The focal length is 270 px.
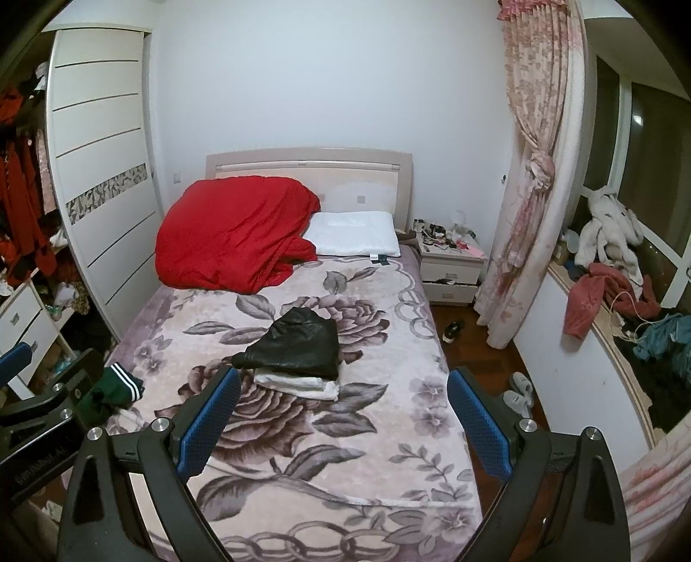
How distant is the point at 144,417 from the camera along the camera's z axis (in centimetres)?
65.6

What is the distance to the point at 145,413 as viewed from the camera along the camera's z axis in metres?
0.667

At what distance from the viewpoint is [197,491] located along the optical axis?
0.497m

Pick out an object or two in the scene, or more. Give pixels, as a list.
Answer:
- cluttered sill (622, 303)

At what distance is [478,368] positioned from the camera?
6.276 feet

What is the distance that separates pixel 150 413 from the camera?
2.205 ft
